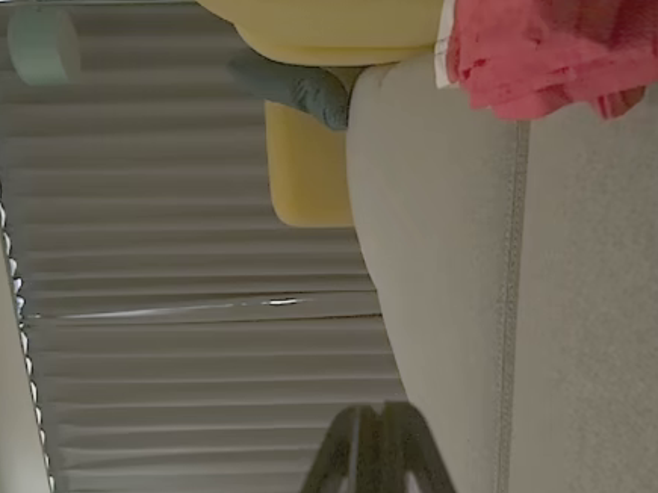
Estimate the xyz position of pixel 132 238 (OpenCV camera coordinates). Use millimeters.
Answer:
(-1049, -33, 4118)

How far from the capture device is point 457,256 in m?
0.73

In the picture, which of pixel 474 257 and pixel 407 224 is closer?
pixel 474 257

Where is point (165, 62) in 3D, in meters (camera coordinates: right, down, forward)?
(-0.805, -0.895, 3.943)

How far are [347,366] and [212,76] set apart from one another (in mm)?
1701

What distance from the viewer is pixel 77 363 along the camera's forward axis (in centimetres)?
422.8

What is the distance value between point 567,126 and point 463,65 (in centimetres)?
8.1

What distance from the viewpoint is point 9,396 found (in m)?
4.21

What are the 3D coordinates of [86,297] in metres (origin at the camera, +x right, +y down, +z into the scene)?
(-1.323, 0.286, 4.171)

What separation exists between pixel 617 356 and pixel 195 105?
12.735 feet

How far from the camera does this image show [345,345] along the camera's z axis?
423.2 cm

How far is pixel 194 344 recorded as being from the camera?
422.2 centimetres

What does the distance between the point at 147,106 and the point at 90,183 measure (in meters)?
0.51

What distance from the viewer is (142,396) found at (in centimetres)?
426.2

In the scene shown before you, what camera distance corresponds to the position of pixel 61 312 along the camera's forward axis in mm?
4180

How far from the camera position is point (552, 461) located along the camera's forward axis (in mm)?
328

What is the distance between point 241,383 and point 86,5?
2080mm

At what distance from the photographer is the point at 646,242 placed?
0.788ft

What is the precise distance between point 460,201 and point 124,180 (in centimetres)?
355.6
